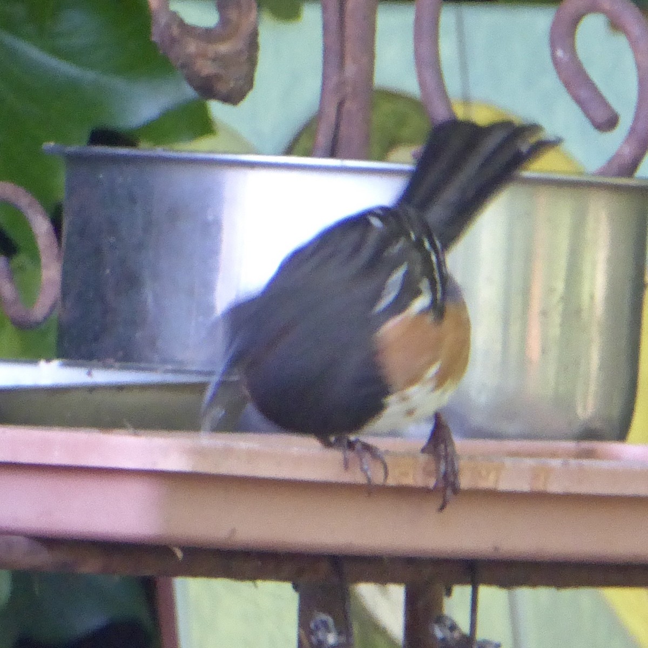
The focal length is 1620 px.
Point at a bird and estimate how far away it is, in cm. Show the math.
Position in the image: (372, 310)
Endpoints: (285, 430), (512, 122)
Size in the image = sqrt((512 - 285)^2 + (430 - 122)^2) = 383 px
True size: about 13.5 cm
Distance = focal length * true size / size in the image = 1620 * 13.5 / 383 = 57.1 cm
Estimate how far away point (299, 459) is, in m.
0.457
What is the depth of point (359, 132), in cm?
69.3
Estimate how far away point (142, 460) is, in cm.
45.4
